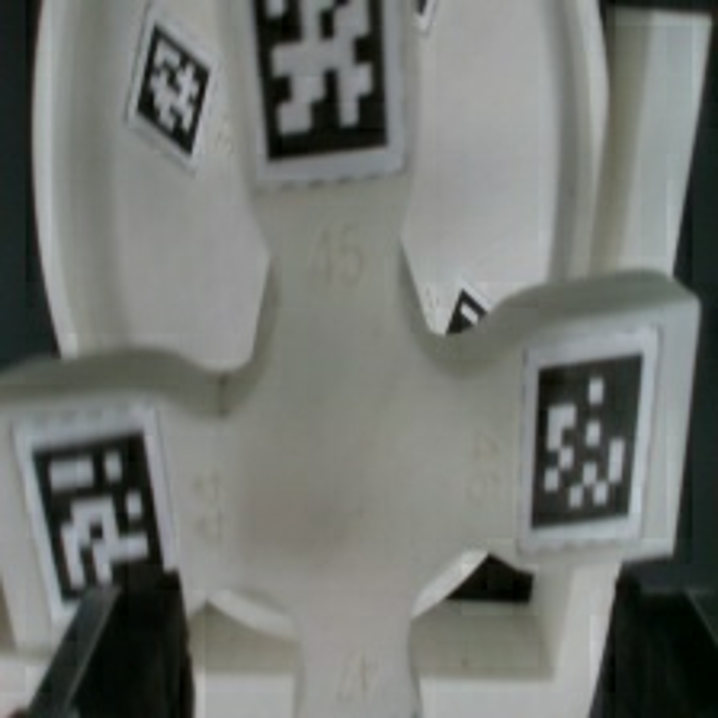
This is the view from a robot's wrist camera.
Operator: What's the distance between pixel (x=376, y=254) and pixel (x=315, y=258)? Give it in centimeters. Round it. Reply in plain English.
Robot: About 1 centimetre, straight-line.
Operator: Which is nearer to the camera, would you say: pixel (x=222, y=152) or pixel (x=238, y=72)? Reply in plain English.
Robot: Pixel (x=238, y=72) is in front.
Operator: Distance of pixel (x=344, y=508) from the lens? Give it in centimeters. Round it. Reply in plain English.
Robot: About 9 centimetres.
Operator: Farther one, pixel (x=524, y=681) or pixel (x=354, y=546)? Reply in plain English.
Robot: Pixel (x=524, y=681) is further.
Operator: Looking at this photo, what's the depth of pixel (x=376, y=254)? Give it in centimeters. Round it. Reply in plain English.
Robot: The depth is 9 centimetres.
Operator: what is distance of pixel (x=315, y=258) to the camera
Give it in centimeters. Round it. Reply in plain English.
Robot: Its depth is about 8 centimetres.
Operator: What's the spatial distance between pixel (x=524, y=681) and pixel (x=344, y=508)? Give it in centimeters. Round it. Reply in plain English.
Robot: It's about 16 centimetres.
